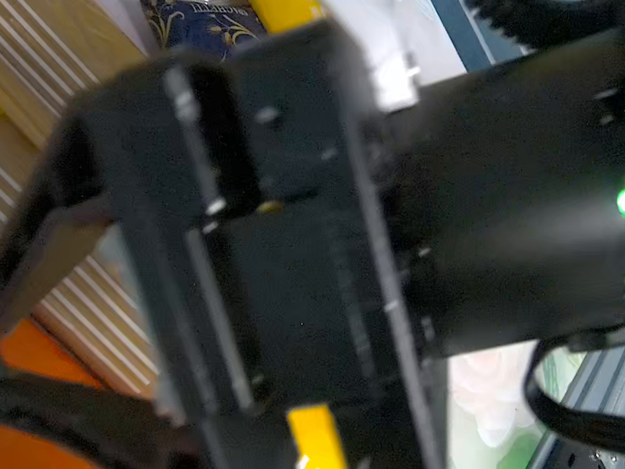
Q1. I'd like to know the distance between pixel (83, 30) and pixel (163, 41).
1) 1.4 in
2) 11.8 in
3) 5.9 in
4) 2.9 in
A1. 4

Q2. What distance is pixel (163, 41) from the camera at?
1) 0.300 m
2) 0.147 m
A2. 1

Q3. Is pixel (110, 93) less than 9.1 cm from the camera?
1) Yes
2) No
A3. 1

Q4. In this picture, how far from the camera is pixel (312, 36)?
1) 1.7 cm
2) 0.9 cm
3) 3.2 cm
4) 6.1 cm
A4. 4

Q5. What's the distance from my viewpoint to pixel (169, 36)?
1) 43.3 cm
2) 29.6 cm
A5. 2

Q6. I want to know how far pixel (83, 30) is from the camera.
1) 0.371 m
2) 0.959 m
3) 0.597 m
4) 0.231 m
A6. 4

